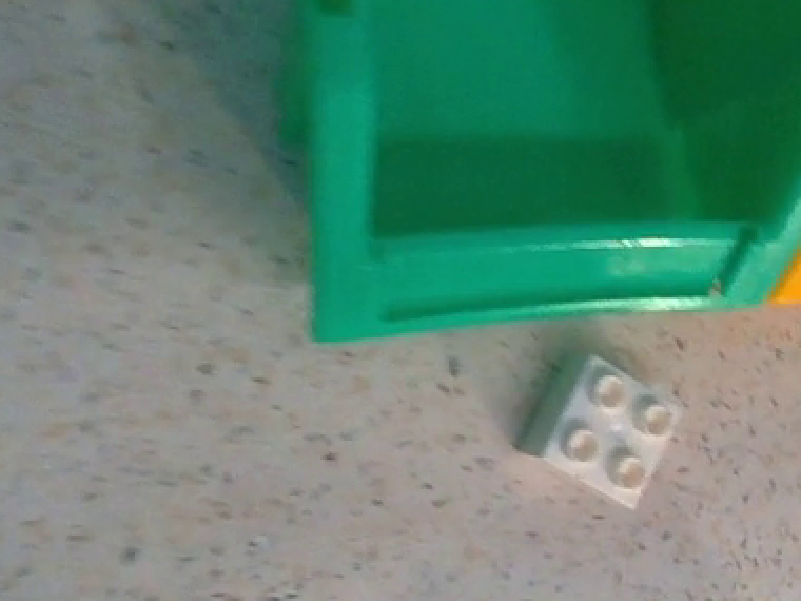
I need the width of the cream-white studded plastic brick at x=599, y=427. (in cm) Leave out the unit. 3.7
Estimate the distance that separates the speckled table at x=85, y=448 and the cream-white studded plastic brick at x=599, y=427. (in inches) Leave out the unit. 5.1
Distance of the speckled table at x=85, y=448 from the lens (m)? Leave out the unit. 0.197
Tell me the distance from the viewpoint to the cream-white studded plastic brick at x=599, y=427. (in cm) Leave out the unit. 22.1
